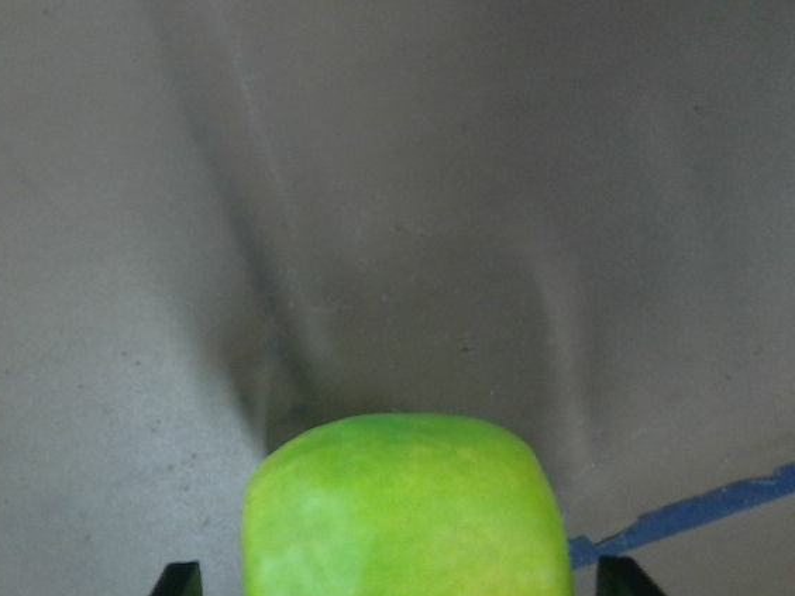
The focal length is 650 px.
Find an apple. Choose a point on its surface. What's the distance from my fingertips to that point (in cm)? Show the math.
Where the fingertips would meet: at (396, 578), depth ~ 16.0 cm
Apple: at (405, 541), depth ~ 12.1 cm
Ahead = object depth - fingertip depth = 12.1 - 16.0 = -3.9 cm
Right of the fingertips ~ -0.1 cm
Down from the fingertips ~ -2.1 cm
Total distance = sqrt(ahead**2 + right**2 + down**2) = sqrt((-3.9)**2 + (-0.1)**2 + (-2.1)**2) = 4.4 cm
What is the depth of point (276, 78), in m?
0.159
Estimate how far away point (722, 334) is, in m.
0.181
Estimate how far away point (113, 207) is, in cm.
16.4
